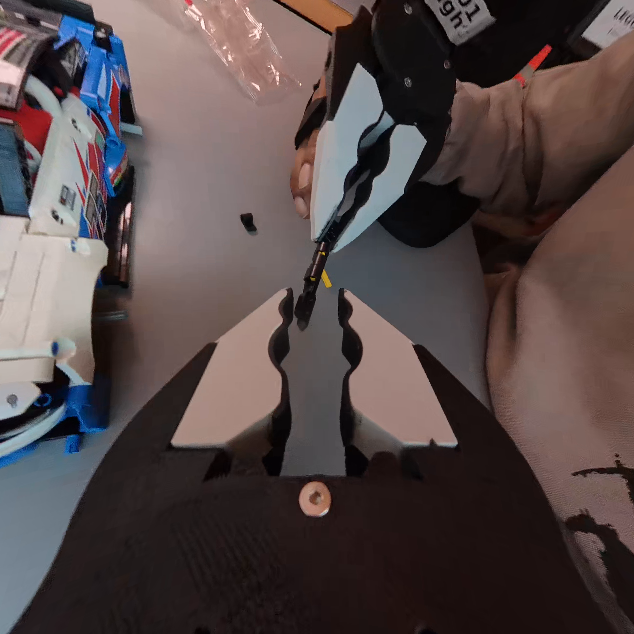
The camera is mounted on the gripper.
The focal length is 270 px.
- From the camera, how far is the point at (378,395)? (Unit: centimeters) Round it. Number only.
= 8
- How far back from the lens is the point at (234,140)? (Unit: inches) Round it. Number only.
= 10
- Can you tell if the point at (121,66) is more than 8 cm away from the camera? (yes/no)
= Yes
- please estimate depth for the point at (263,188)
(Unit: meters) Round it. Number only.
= 0.24
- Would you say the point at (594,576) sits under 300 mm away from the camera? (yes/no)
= Yes
